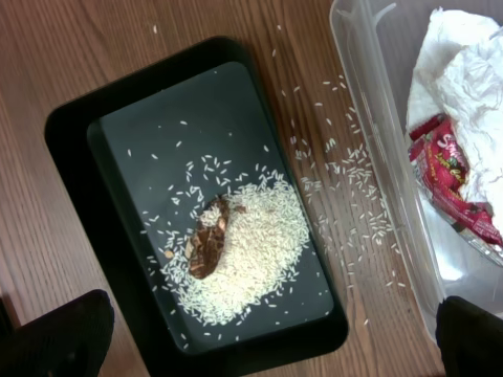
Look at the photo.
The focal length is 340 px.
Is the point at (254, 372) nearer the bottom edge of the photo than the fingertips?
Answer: yes
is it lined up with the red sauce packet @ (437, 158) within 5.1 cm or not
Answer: no
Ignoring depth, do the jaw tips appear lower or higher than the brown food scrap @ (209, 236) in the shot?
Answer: lower
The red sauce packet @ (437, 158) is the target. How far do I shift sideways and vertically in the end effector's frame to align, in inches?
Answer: right: 4.9 in, down: 0.8 in
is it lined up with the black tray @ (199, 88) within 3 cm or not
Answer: no
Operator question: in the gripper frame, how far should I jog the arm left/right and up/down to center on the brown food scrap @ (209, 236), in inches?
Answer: left: 2.3 in, down: 3.7 in
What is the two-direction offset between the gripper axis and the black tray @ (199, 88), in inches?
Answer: left: 2.7 in, up: 0.8 in
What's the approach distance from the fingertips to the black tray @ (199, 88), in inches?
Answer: around 9.2 in
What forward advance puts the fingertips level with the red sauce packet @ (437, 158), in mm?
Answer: around 176 mm
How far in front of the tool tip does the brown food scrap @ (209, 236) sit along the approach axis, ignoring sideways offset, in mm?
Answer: around 177 mm
